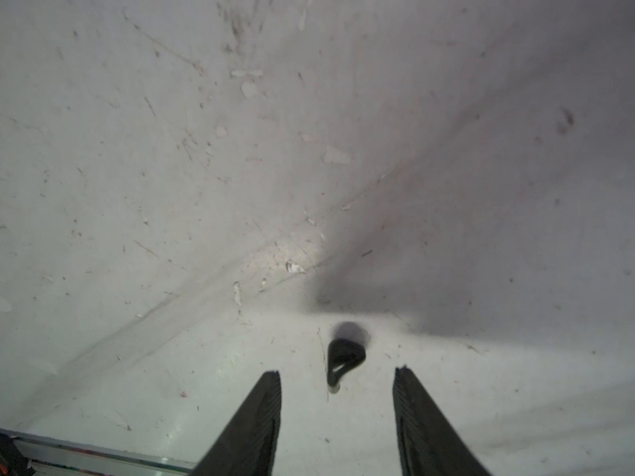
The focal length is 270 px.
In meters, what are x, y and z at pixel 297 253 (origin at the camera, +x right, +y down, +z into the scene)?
(-0.008, 0.006, 0.110)

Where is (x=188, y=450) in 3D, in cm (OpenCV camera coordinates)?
(-8.7, 13.6, 19.2)

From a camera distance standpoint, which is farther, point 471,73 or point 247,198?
point 247,198

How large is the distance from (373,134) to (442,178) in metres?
0.026

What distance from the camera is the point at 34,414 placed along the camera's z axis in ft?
0.761

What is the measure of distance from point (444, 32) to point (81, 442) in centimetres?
34.3

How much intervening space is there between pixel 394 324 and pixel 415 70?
88 millimetres

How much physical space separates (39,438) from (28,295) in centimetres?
16.8

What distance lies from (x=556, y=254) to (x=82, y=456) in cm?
36.5

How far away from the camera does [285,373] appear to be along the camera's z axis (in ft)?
0.454

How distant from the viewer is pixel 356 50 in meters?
0.078

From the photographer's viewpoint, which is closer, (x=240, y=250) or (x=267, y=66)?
(x=267, y=66)

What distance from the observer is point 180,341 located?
0.491 feet

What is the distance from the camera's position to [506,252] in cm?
8.8

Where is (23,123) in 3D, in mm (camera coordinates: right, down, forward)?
(-125, -46, 121)

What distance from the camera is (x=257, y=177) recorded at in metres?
0.102

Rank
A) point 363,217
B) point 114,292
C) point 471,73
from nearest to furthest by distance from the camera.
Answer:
point 471,73
point 363,217
point 114,292

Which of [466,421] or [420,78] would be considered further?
[466,421]

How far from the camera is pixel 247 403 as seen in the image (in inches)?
3.07

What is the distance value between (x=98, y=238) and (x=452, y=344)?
0.168 m

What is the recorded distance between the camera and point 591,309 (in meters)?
0.088

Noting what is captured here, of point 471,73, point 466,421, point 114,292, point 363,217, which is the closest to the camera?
point 471,73

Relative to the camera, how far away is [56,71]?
107 mm
